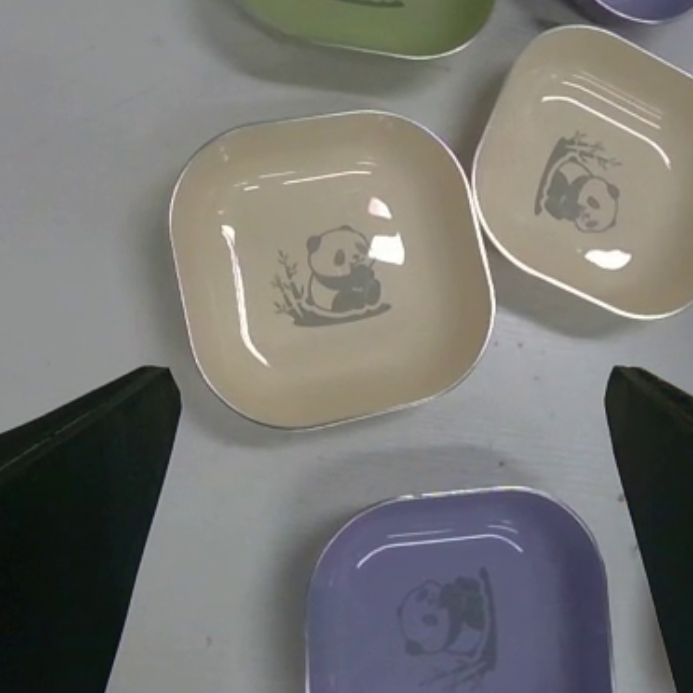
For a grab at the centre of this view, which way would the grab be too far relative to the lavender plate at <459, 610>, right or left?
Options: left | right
left

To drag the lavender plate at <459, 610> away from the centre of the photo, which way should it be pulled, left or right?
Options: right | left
right

